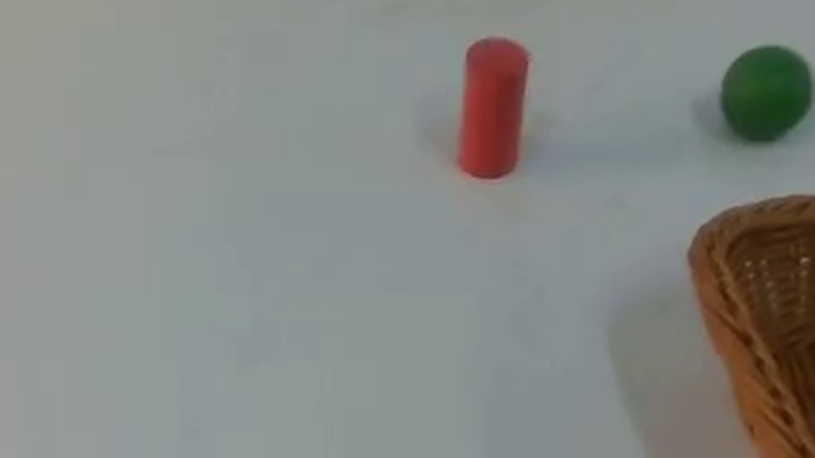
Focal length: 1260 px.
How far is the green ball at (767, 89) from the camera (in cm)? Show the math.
Actual span ≈ 4.5 cm
Edge pixels: (767, 46), (767, 141)
Apparent span = 141 − 46 = 95 px
Depth = focal length × actual span ÷ apparent span = 1260 × 4.5 ÷ 95 = 59.7 cm
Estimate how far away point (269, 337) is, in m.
0.555
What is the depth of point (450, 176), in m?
0.630
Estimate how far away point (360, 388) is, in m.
0.535
